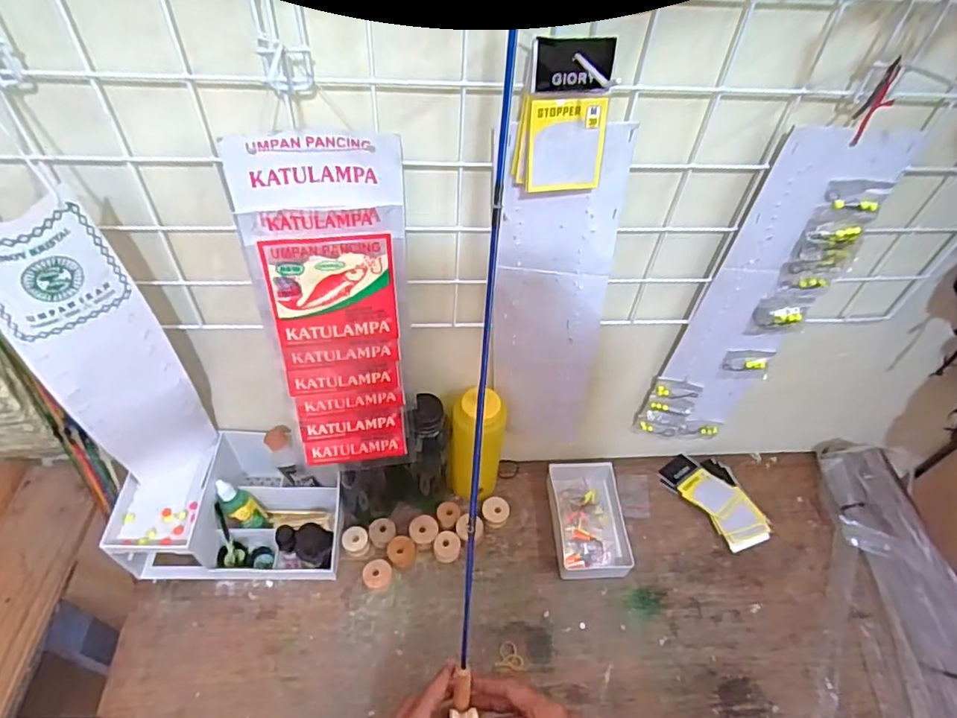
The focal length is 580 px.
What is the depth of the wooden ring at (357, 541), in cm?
70.6
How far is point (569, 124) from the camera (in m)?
0.38
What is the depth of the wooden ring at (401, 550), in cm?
70.2
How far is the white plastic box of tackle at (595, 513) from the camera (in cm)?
72.8
